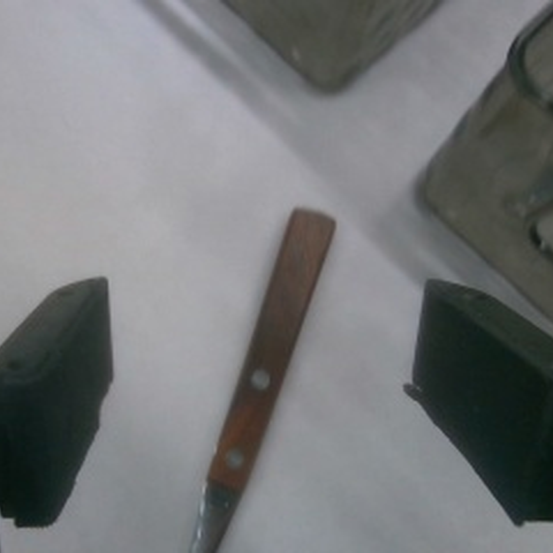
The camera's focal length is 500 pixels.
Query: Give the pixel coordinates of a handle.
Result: (275, 321)
